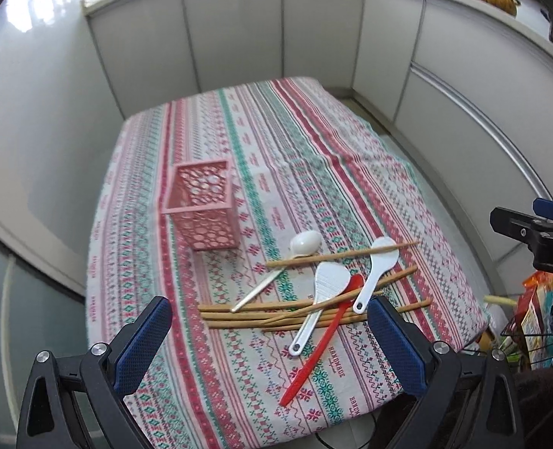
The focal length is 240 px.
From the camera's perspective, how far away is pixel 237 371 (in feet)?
0.756

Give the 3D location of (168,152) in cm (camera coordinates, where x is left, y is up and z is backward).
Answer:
(22.7, 15.5, -44.6)

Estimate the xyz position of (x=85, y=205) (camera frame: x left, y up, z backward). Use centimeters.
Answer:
(57.9, 6.4, -54.1)

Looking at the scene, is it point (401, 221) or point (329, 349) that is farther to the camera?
point (401, 221)

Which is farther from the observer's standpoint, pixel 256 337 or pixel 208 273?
pixel 208 273

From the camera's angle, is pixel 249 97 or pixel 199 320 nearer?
pixel 199 320

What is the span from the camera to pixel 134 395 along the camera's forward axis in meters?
0.199

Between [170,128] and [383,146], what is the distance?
49.4cm

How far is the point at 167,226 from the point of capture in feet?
1.116

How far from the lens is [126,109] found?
861mm

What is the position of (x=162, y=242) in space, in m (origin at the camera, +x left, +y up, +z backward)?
(0.172, -0.026, -0.324)

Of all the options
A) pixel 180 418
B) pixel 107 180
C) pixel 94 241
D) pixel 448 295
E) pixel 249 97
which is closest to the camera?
pixel 180 418

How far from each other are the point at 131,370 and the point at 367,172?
1.417ft

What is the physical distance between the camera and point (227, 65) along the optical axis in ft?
2.843

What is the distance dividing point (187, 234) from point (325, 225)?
194mm

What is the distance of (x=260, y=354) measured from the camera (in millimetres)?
247

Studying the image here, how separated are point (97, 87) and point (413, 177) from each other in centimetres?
110.5

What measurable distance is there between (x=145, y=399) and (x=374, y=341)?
0.989 feet

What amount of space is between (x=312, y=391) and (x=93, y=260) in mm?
378

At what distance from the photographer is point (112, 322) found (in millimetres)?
251

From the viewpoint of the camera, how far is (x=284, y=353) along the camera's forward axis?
0.248 m

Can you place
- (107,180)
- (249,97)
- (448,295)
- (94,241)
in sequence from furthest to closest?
1. (249,97)
2. (107,180)
3. (94,241)
4. (448,295)

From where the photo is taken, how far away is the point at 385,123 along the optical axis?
3.240 ft
